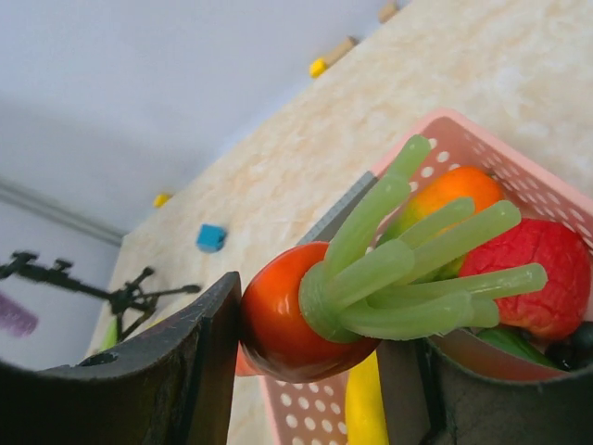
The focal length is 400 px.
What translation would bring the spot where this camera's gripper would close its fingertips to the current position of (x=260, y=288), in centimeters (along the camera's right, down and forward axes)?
(-1.5, -0.3, -3.5)

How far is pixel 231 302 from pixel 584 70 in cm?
31.9

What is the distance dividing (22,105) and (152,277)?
1.169ft

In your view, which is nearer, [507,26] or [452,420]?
[452,420]

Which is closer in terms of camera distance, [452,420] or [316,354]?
[452,420]

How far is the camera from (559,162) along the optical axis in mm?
268

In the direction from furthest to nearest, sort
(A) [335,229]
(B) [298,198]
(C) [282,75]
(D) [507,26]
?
(C) [282,75]
(B) [298,198]
(D) [507,26]
(A) [335,229]

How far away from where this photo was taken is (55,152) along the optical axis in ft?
2.544

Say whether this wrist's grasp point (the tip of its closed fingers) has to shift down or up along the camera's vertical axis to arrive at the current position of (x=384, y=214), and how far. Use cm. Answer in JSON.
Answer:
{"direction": "up", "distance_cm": 2.3}

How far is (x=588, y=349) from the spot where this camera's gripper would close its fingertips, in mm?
155

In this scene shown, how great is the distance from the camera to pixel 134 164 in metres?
0.800

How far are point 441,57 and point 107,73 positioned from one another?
19.88 inches

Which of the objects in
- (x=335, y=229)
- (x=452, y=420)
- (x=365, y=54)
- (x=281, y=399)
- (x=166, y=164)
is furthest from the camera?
(x=166, y=164)

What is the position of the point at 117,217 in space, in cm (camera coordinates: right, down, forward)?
(-40.5, -1.1, 93.0)

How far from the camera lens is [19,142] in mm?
754

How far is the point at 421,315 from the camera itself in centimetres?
8.0

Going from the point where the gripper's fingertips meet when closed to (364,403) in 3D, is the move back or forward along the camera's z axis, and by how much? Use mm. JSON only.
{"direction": "forward", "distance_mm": 104}

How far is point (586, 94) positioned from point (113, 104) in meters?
0.667

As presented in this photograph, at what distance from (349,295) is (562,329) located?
0.159 m

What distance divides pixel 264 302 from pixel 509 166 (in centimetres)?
17.2

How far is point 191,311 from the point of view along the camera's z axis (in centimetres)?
10.7

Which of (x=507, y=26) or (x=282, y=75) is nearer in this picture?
(x=507, y=26)

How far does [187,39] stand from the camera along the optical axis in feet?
1.940

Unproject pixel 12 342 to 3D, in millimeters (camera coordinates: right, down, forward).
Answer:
(-511, 217, 745)

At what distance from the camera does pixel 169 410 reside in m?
0.068

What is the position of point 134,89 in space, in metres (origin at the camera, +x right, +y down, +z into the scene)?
(-0.260, -0.214, 0.661)

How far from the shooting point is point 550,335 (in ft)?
0.625
